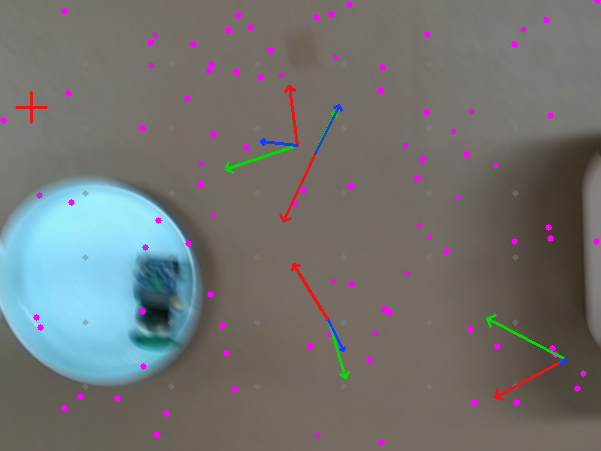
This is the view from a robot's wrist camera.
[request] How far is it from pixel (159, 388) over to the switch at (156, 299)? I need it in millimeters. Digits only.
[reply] 100
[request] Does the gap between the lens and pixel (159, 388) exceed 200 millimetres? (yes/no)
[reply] yes
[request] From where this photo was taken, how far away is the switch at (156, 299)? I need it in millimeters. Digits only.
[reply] 543
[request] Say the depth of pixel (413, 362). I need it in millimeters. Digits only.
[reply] 571
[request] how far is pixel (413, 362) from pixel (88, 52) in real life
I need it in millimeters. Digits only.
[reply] 399
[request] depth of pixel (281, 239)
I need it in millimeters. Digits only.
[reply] 563
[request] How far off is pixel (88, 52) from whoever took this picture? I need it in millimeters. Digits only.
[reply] 550
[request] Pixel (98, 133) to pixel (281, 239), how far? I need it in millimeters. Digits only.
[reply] 188
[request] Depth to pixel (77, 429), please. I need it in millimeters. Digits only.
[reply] 595
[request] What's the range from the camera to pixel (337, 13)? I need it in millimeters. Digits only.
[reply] 537
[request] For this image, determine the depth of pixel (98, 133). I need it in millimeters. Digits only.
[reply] 559
